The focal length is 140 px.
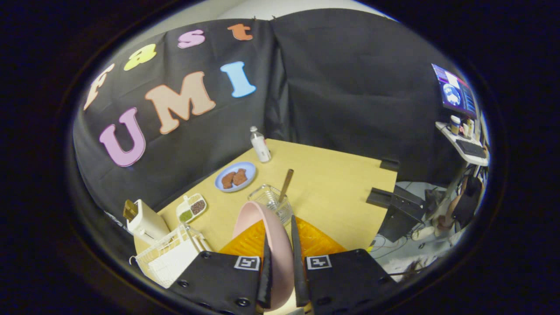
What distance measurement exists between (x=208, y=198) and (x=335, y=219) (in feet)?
1.757

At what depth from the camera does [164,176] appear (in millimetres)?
646

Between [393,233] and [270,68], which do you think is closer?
[393,233]

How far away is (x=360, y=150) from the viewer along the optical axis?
1023 mm

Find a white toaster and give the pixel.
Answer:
(145, 220)

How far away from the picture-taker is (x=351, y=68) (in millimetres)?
660

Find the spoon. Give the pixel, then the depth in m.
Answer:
[287,184], 0.323 m

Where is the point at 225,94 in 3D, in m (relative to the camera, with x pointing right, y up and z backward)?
(-0.384, 0.520, -0.787)

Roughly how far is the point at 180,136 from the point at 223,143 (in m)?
0.308

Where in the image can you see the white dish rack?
(168, 257)

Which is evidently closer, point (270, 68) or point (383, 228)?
point (383, 228)

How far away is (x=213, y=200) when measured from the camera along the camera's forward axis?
0.554m

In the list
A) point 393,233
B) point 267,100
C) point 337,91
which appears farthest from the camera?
point 267,100

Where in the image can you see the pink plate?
(269, 236)

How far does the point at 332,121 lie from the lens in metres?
1.033

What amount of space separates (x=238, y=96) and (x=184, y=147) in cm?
52.6

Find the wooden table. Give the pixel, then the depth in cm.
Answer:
[332,175], 52.0 cm

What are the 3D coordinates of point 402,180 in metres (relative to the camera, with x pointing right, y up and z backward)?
(0.956, -0.154, -0.848)

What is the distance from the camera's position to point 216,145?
34.02 inches

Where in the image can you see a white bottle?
(260, 145)

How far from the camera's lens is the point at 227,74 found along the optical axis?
0.734 metres

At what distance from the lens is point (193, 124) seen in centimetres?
71.5

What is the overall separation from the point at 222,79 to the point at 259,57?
38.6 cm
